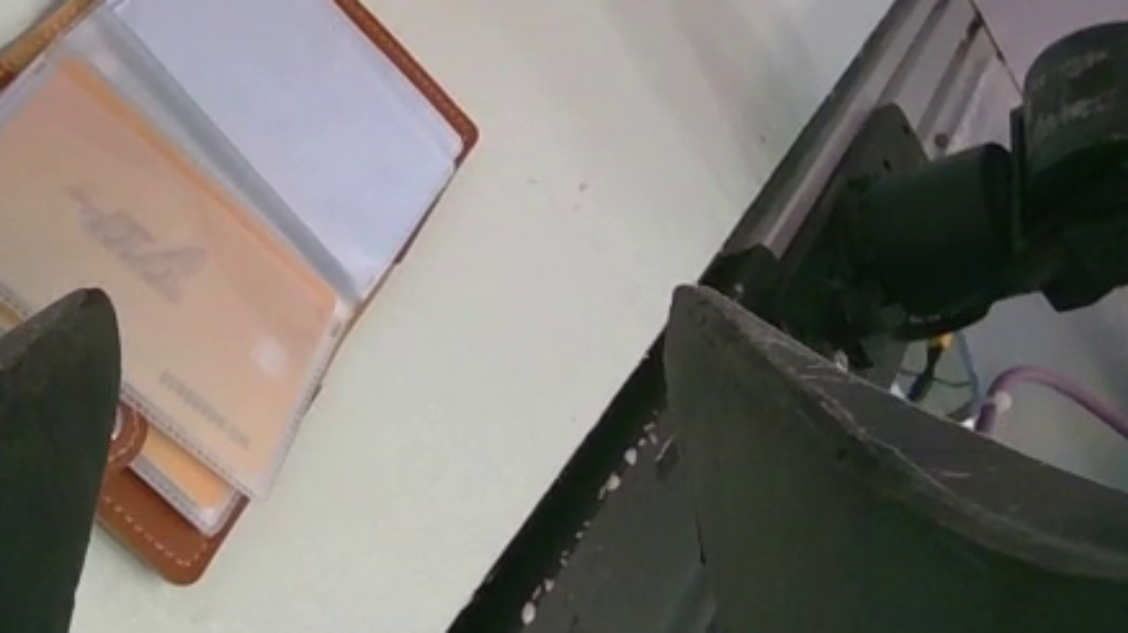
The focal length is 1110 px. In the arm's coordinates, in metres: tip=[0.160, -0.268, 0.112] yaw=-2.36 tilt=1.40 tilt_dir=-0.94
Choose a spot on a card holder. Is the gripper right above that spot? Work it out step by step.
Card holder: at (166, 536)
Where the gripper would land: (51, 451)
Error right in the image ~ 0.022 m
Error up in the image ~ -0.015 m
Image right, in the arm's axes = (cos(yaw), sin(yaw)) = (cos(-2.36), sin(-2.36)) = (-0.710, -0.704)
Image up, in the arm's axes = (-sin(yaw), cos(yaw)) = (0.704, -0.710)
Move = error right * image right + error up * image up = 0.022 * (-0.710, -0.704) + (-0.015) * (0.704, -0.710) = (-0.026, -0.005) m
Target = tip + move = (0.160, -0.268) + (-0.026, -0.005) = (0.134, -0.273) m
Length of the move = sqrt((-0.026)**2 + (-0.005)**2) = 0.026 m
Lined up (within 0.02 m)? 0.026 >= 0.02, so no
